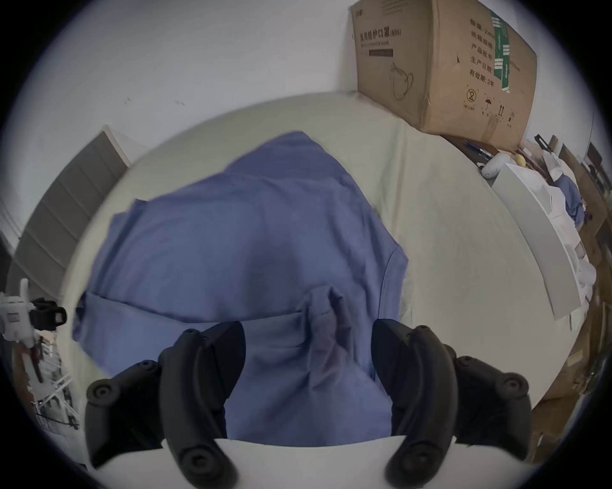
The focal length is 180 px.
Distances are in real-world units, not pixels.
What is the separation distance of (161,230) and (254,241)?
201 mm

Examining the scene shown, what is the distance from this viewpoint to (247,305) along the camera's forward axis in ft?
0.543

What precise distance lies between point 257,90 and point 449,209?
0.961 meters

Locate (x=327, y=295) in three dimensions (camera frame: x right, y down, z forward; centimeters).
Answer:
(2.0, 4.5, 15.7)

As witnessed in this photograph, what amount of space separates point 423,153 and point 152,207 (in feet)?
1.934

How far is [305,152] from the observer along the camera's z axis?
10.52 inches

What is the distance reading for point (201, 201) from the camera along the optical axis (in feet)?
0.898

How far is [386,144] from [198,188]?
14.74 inches

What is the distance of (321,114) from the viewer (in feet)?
1.443

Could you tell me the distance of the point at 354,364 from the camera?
0.395 ft

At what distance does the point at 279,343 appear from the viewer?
5.49 inches

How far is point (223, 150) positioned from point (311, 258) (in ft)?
1.269

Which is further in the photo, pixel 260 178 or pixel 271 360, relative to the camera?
pixel 260 178

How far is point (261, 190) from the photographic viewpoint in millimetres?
251

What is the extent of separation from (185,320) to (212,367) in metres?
0.137

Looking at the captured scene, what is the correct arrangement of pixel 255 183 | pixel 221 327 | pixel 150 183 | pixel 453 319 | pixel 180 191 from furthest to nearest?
pixel 150 183 > pixel 180 191 > pixel 255 183 > pixel 453 319 > pixel 221 327

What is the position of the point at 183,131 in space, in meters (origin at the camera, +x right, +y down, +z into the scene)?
(-0.682, -0.628, 0.728)

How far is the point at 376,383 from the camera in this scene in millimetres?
111

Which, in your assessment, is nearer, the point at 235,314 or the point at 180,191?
the point at 235,314

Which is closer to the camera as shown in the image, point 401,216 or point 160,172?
point 401,216

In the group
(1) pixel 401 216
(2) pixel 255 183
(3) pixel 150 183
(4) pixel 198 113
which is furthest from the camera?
(4) pixel 198 113

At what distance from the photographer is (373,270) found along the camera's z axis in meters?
0.163

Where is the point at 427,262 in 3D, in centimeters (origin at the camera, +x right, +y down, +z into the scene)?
(12.8, 1.8, 16.3)
